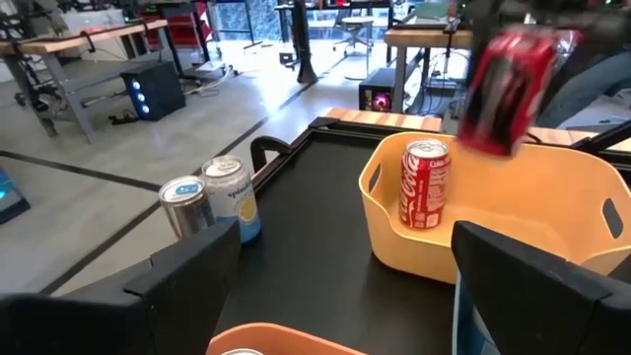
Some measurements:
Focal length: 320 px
**Distance from camera to pixel (x=201, y=96): does it exceed 8 metres? True or false?**
false

**Estimate the camera's range to pixel (x=585, y=293). Give it in metres. Number only.**
0.06

**For this image, determine the depth of pixel (x=410, y=57). Give it in metres. Number only.**
2.23

**what depth is pixel (x=361, y=214) at
Give it in metres. Number only.**
0.52

**Report the depth difference of pixel (x=137, y=15) with respect to pixel (x=409, y=18). Give it in metres. Number only.**
1.26

**If you stretched a string from pixel (x=361, y=214) straight to pixel (x=137, y=15), how long would it be (metres)? Number only.**
3.91

**Please report the distance between the lens and pixel (x=141, y=130). Give it in metres. Number only.**
3.08

